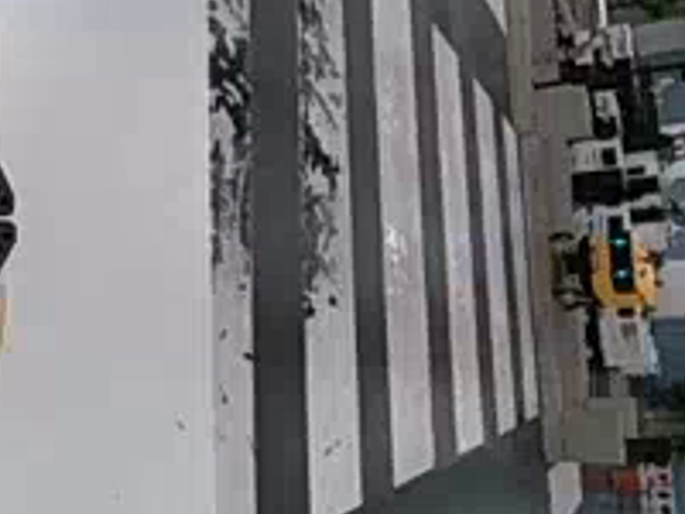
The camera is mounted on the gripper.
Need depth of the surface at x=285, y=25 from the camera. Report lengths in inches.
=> 91 inches
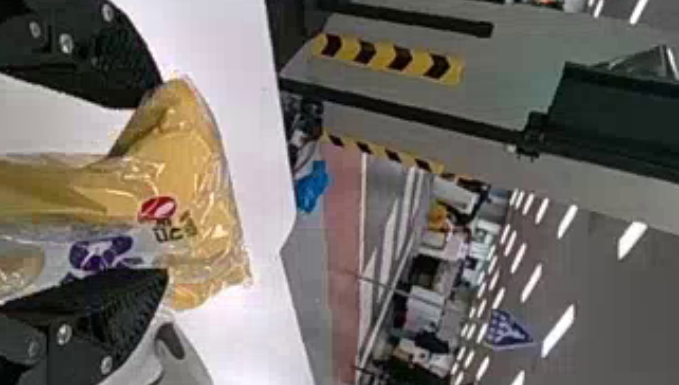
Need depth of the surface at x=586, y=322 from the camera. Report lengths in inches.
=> 228 inches
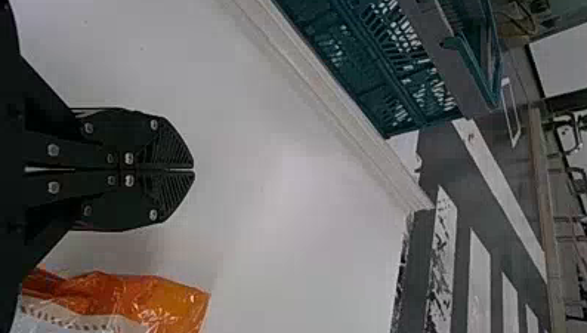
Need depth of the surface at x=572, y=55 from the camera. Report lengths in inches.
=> 278 inches
